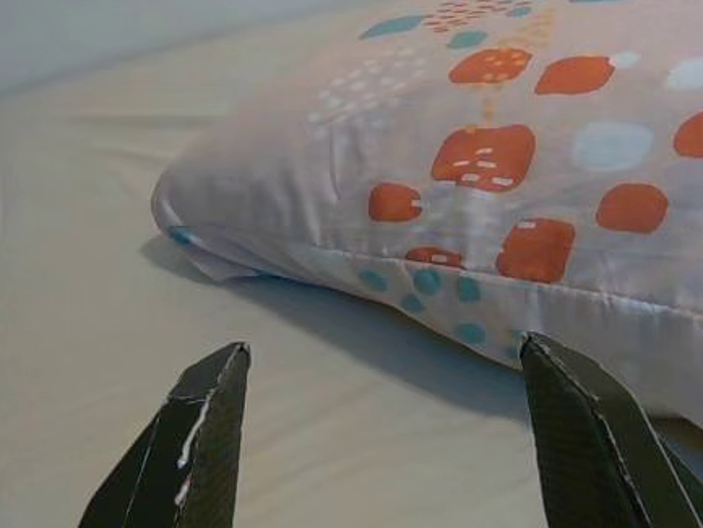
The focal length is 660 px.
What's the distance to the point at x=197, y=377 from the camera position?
0.098 metres
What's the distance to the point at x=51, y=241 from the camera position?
0.494 metres
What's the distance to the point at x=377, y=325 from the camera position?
0.360 metres
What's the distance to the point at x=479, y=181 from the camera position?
0.287 metres
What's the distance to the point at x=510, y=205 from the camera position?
0.276 metres
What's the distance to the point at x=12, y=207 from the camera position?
0.548 metres
